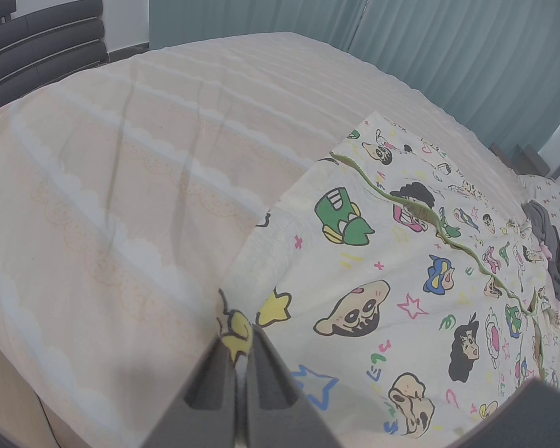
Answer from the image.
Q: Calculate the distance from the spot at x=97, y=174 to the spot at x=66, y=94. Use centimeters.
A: The real-world distance between the spot at x=97, y=174 and the spot at x=66, y=94 is approximately 20cm.
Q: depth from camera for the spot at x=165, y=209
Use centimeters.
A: Along the camera's viewing axis, the spot at x=165, y=209 is 12cm out.
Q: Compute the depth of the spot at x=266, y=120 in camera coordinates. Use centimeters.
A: From where the picture was taken, the spot at x=266, y=120 is about 23cm away.
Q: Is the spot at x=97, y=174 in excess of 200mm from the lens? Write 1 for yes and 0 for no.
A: 0
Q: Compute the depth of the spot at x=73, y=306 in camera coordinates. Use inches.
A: The spot at x=73, y=306 lies at roughly 3in from the camera.
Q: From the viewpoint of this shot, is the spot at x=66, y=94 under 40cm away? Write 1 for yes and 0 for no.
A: 1
